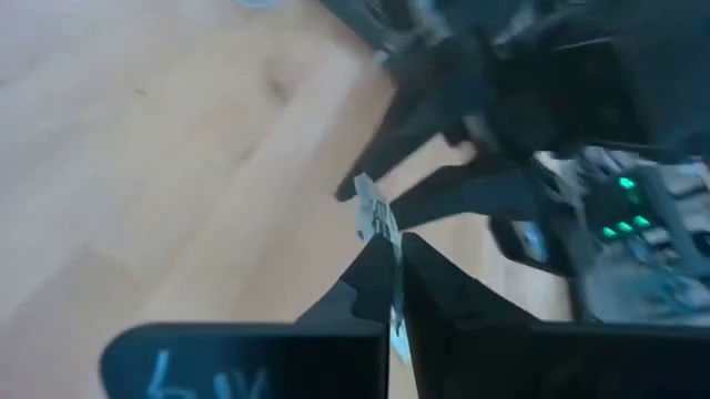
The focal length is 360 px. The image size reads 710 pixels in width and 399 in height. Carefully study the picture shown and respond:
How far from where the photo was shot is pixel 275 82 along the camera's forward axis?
36.0cm

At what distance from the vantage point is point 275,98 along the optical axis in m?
0.349

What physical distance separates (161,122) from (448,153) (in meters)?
0.363

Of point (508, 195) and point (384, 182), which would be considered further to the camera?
point (384, 182)

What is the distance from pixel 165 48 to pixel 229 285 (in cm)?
20.6

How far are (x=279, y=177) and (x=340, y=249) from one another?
0.268 feet

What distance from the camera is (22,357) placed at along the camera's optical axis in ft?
0.567

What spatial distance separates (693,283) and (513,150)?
11.757 ft

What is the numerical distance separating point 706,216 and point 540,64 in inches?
140.22

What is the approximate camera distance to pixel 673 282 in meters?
2.659

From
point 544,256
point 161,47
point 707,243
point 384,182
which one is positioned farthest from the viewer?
point 707,243

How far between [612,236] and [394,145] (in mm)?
3529

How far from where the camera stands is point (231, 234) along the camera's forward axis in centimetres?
26.3

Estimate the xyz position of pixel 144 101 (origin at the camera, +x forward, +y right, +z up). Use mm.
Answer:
(267, -154, 73)

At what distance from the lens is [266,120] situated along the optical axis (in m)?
0.330

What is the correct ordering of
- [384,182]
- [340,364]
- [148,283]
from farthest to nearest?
[384,182] → [148,283] → [340,364]

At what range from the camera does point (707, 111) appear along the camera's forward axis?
12.2cm

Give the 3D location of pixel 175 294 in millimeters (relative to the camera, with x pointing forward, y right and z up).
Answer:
(224, -110, -59)

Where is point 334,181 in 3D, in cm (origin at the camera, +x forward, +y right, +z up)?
(34.8, -1.7, 1.7)

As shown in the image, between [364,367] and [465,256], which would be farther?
[465,256]

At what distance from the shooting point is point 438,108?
156mm

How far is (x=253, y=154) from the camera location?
305 millimetres

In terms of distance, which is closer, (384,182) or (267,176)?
(267,176)
